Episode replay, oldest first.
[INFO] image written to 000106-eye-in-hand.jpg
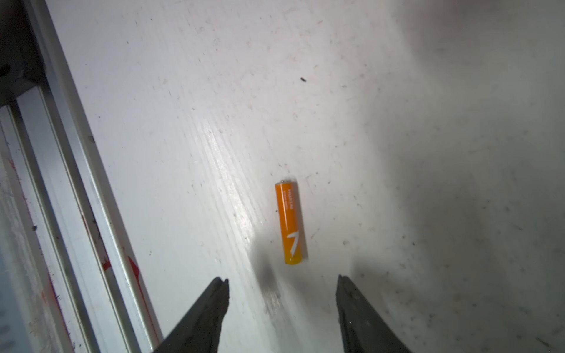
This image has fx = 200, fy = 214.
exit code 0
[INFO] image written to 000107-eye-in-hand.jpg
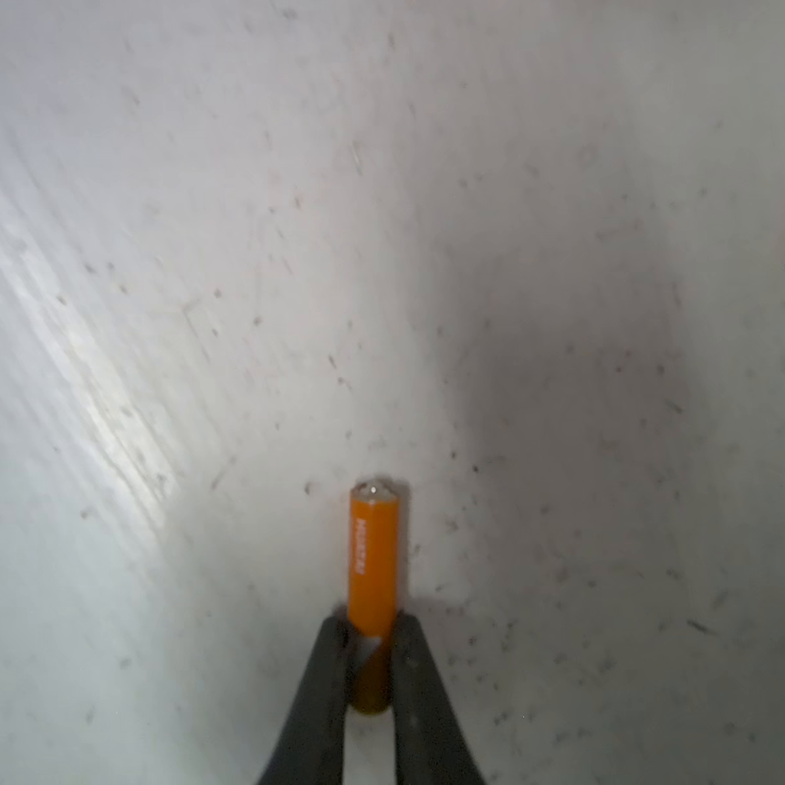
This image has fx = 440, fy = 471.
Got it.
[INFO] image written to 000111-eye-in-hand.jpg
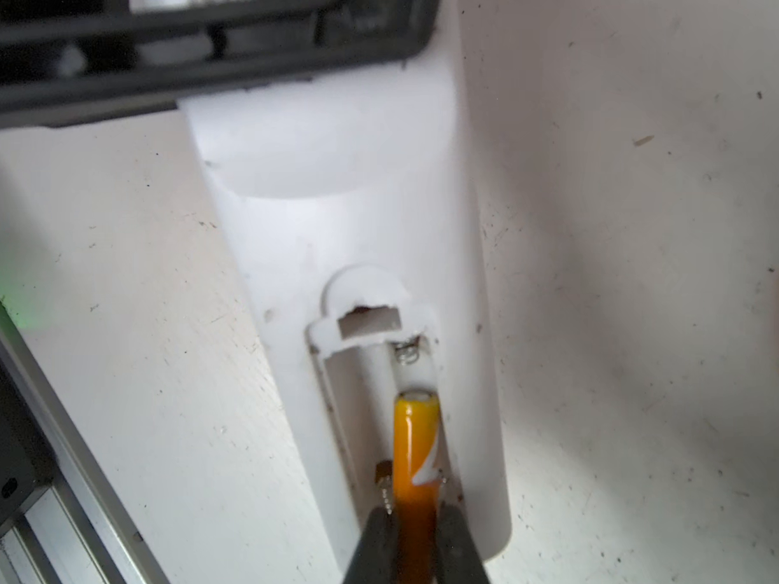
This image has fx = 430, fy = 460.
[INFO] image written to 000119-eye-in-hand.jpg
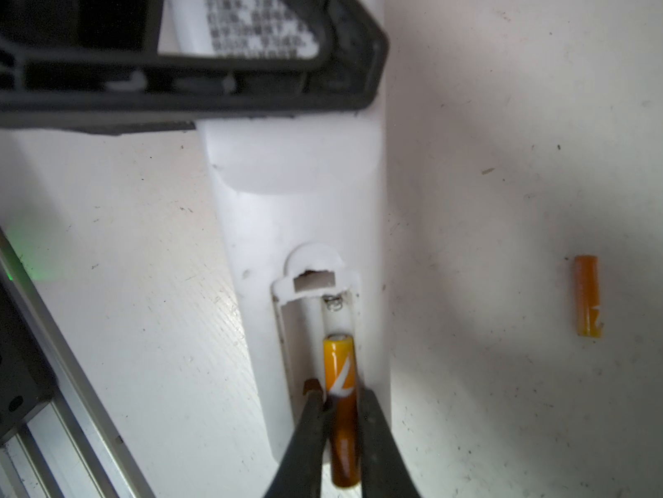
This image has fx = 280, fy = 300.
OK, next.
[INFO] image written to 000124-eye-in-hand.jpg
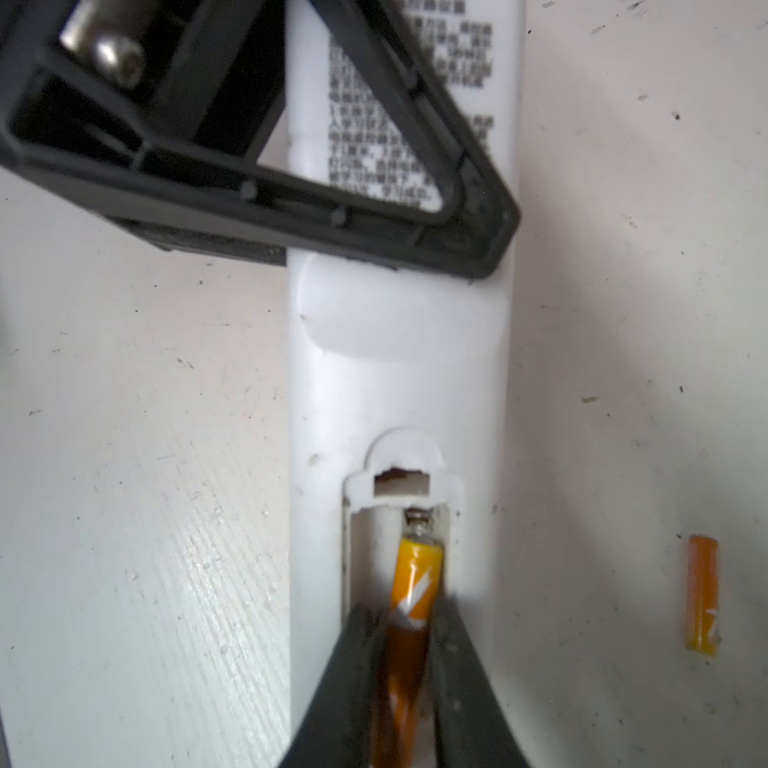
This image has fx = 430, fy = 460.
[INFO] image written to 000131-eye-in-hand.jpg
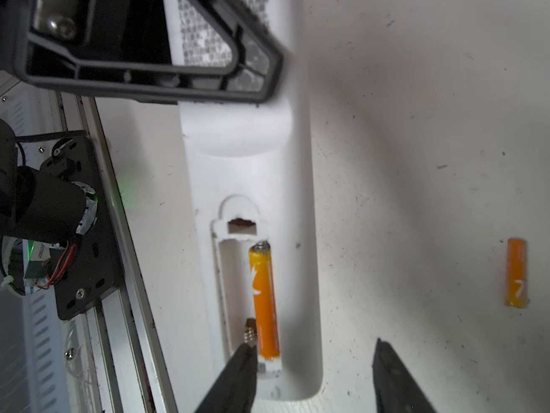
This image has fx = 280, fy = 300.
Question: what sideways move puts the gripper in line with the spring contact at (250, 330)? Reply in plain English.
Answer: It comes to 2.5 centimeters to the left.

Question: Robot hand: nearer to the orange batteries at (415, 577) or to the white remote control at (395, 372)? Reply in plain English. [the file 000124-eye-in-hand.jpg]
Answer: Closer one's the orange batteries.

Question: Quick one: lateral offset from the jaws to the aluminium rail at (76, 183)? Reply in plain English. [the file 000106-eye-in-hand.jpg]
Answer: Something like 14.4 centimeters to the left.

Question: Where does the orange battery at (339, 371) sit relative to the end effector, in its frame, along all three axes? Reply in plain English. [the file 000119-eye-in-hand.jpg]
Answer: 0.0 centimeters to the right, 1.5 centimeters up and 0.0 centimeters forward.

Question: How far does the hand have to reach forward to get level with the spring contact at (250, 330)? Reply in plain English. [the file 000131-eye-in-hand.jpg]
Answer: It's 2.0 centimeters.

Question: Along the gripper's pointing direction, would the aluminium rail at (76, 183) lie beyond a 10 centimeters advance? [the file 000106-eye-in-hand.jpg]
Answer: no

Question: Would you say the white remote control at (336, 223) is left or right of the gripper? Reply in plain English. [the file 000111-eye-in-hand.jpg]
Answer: Hmm, left.

